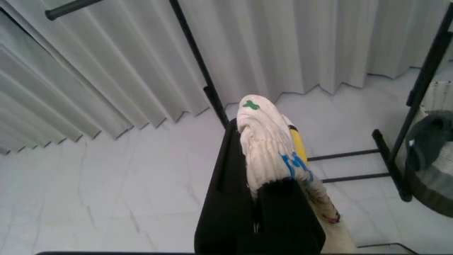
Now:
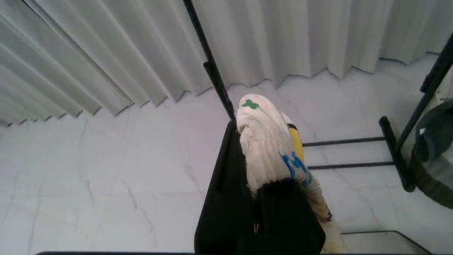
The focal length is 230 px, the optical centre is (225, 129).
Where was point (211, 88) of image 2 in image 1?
[209, 108]
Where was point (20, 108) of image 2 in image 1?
[20, 134]
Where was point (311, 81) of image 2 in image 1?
[305, 97]
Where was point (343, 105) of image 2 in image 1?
[337, 120]
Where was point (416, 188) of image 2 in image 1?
[413, 197]
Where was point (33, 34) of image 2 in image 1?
[37, 64]
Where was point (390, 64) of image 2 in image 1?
[378, 79]
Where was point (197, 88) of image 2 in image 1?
[195, 109]
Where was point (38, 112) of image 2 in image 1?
[37, 139]
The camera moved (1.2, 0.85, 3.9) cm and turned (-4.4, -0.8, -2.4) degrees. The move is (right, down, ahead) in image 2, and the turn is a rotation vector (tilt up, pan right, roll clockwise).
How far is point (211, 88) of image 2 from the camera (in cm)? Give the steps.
Match in image 1: (209, 108)
Lens distortion: small
Corrected for the turn = (209, 108) rotated by (4.4, 0.8, 2.4) degrees = (213, 89)
Shift in x = 213 − 211 = 2 px, too small to triangulate
Depth ≈ 176.2 cm
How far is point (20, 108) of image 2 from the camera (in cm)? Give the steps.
Match in image 1: (20, 134)
Lens distortion: small
Corrected for the turn = (20, 134) rotated by (4.4, 0.8, 2.4) degrees = (25, 108)
Shift in x = 25 − 20 = 5 px, too small to triangulate
Depth ≈ 208.9 cm
